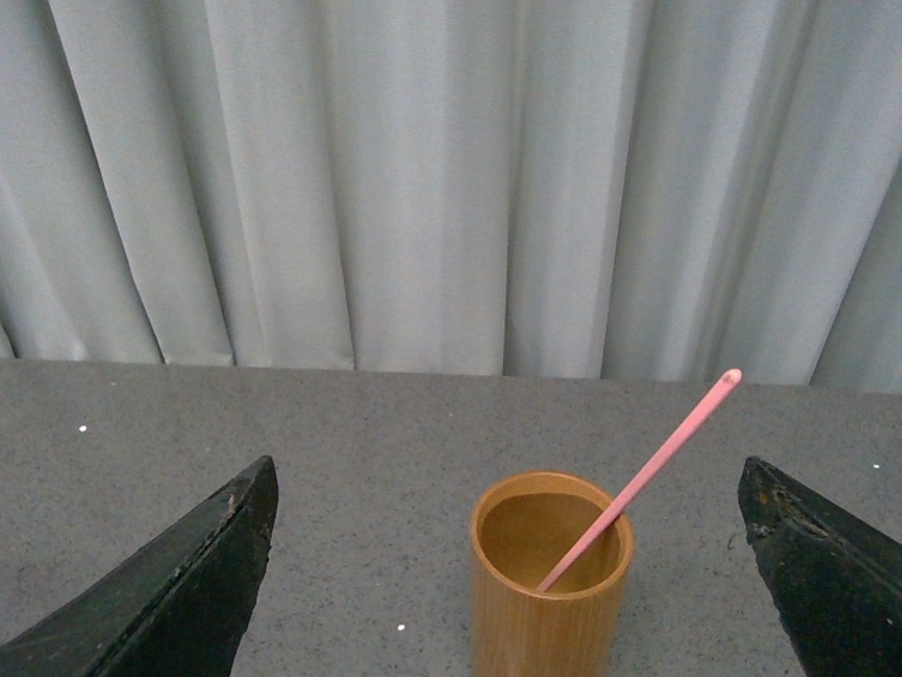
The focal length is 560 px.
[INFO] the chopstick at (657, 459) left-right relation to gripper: right
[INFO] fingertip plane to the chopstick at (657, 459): 0.132 m
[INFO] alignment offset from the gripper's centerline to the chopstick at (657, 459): 0.092 m to the right / 0.114 m down
